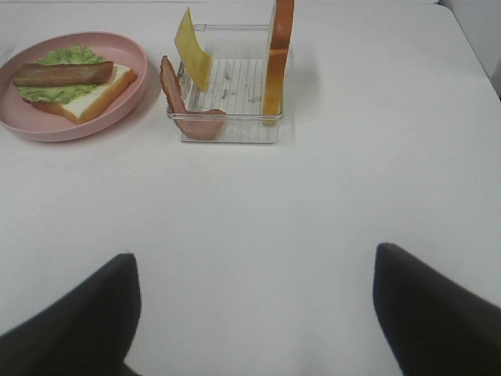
fingertips to the bread slice near (84, 109), forward component along the approach axis only in metres? Number only.
0.378
what's the side-to-side gap from the fingers to the bread slice near (84, 109)
Give it in metres.
left 0.194
